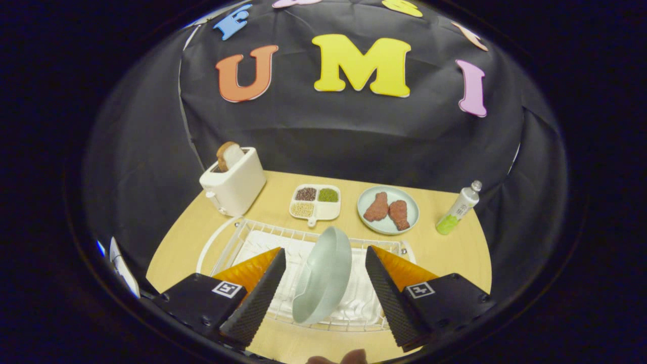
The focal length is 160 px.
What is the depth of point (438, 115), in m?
0.469
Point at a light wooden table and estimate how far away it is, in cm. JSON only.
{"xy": [450, 253], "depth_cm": 34.5}
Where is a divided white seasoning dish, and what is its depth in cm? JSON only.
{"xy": [315, 201], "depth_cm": 51.7}
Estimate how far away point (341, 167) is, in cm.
72.4
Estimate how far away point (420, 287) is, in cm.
6.2
